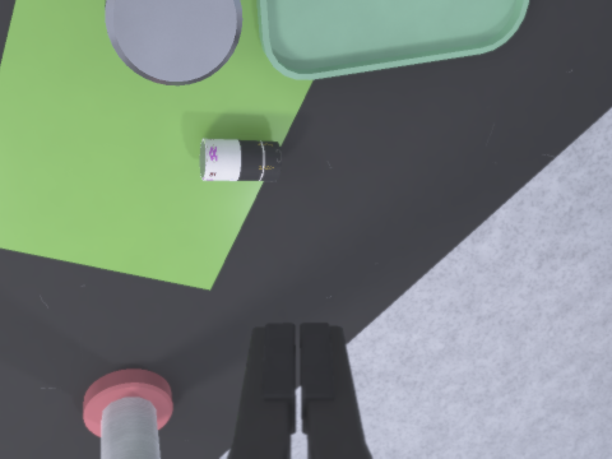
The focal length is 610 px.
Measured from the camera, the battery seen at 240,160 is 0.471 m away.
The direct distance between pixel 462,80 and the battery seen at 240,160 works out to 0.206 m.
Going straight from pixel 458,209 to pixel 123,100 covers 0.338 m.
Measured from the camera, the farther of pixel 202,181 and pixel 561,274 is pixel 561,274.
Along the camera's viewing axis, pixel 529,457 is 2.399 m out.
